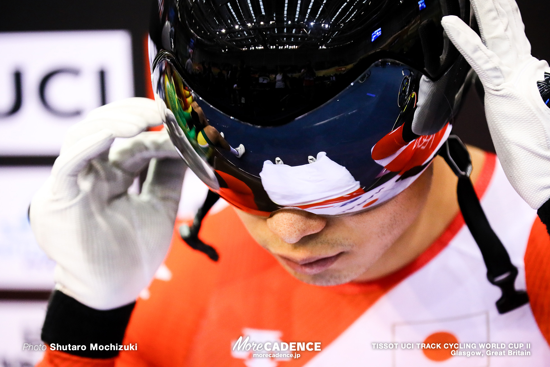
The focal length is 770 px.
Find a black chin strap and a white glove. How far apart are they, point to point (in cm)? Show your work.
Black chin strap: pixel (482, 229), depth ≈ 58.4 cm
White glove: pixel (104, 207), depth ≈ 59.8 cm
Difference in the image plane ≈ 29.2 cm
Depth difference = 59.8 - 58.4 = 1.4 cm
Distance = sqrt(difference in the image plane^2 + depth difference^2) = sqrt(29.2^2 + 1.4^2) = 29.2 cm
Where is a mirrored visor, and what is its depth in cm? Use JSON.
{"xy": [303, 144], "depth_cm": 43.7}
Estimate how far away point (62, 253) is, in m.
0.591
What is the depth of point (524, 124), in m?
0.472
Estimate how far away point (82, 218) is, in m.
0.585
